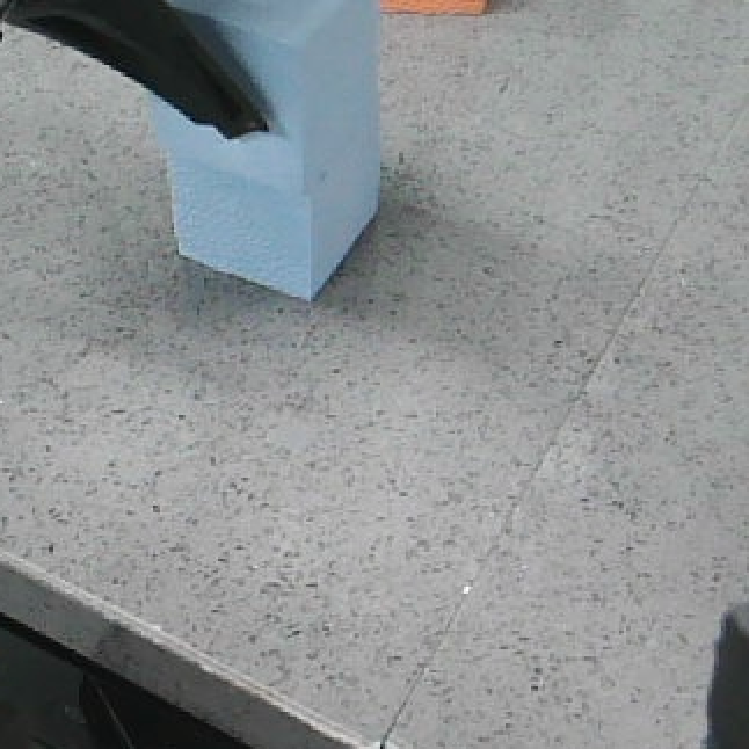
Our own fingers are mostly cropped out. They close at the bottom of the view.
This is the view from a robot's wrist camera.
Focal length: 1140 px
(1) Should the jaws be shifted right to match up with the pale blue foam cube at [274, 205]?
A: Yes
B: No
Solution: B
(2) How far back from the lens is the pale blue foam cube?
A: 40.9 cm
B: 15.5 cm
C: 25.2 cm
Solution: A
